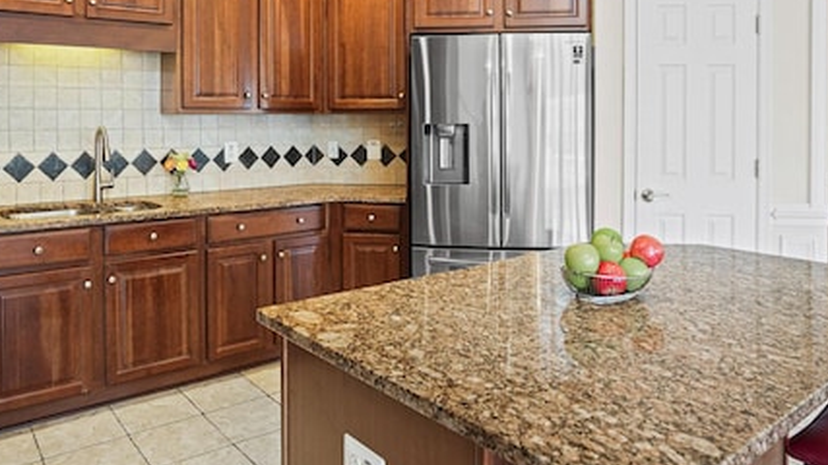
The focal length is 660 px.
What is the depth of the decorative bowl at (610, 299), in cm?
158.5
